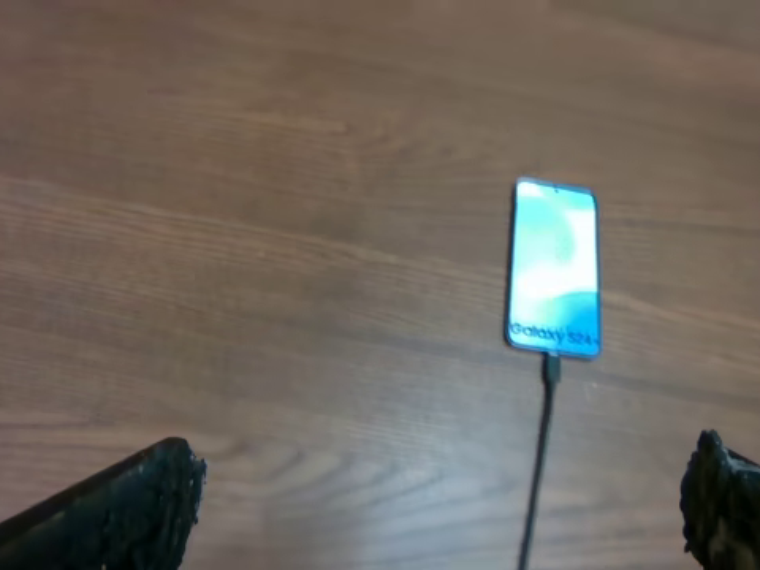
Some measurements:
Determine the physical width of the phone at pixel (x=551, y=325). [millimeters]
74 mm
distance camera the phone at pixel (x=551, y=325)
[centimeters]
39.9 cm
